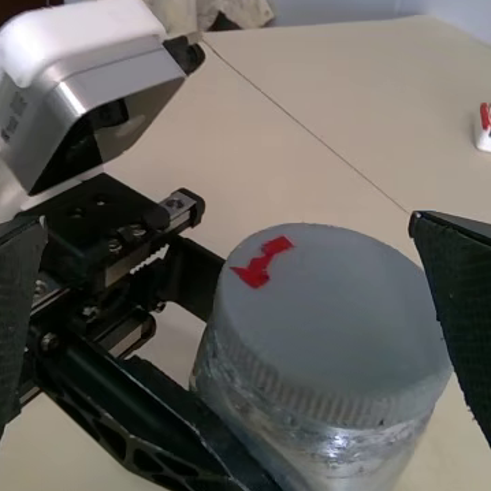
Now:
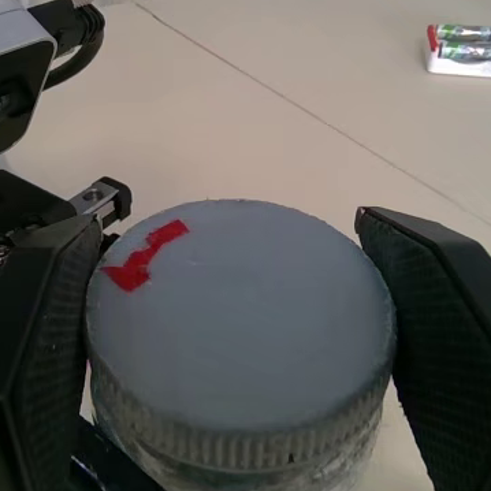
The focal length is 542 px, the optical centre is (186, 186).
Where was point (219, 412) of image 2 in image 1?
moved
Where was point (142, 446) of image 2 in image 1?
on the gripper
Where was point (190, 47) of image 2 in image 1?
[247, 88]
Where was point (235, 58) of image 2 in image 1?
[290, 106]
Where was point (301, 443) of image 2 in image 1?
on the gripper
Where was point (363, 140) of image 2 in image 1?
[409, 209]
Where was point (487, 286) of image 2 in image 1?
on the gripper
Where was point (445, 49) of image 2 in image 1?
out of view
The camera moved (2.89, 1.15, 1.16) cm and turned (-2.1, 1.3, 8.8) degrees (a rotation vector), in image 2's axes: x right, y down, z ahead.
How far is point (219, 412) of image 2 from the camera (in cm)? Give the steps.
In image 1: it moved, so can't triangulate
Depth ≈ 7.0 cm
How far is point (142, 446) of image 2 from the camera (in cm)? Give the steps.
In image 1: it moves with the camera, so can't triangulate
Depth ≈ 7.5 cm
